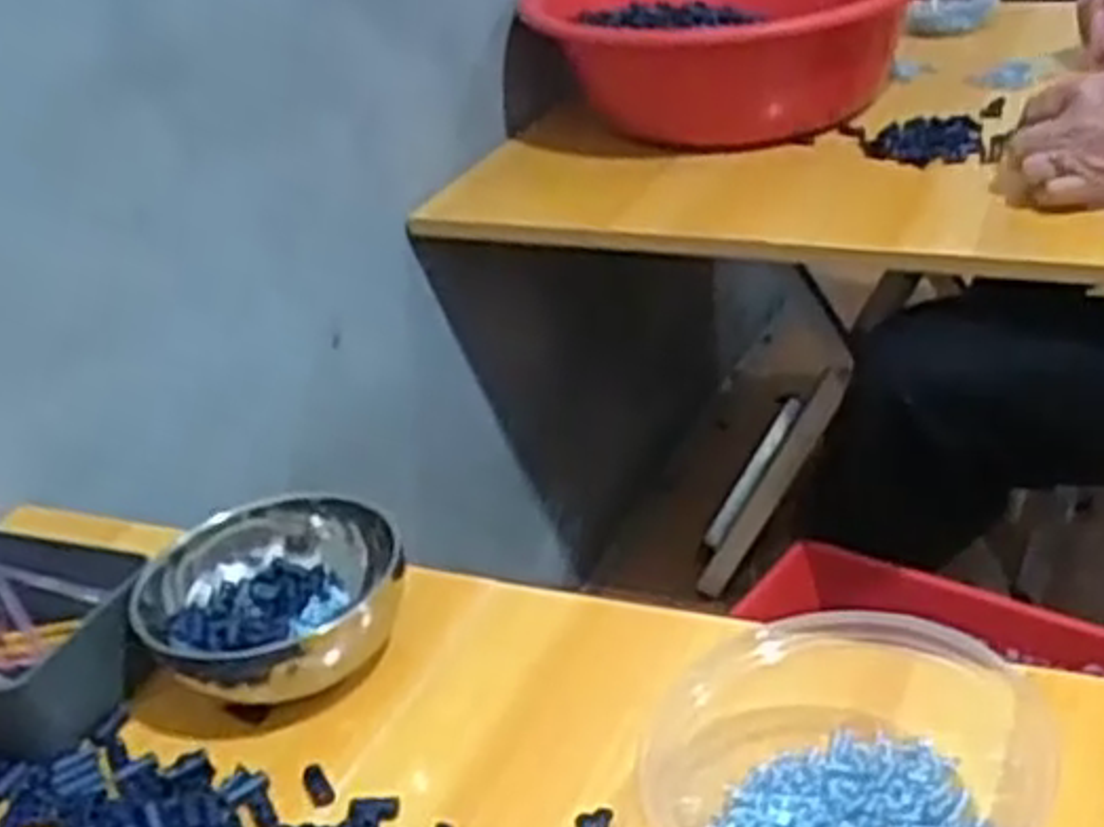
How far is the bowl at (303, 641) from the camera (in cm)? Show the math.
Edge pixels: (131, 600), (400, 600)
Real size ≈ 12.0 cm
Apparent size = 400 - 131 = 269 px
Focal length ≈ 1340 px
Distance from the camera = focal length · real size / apparent size = 1340 · 12.0 / 269 = 59.8 cm
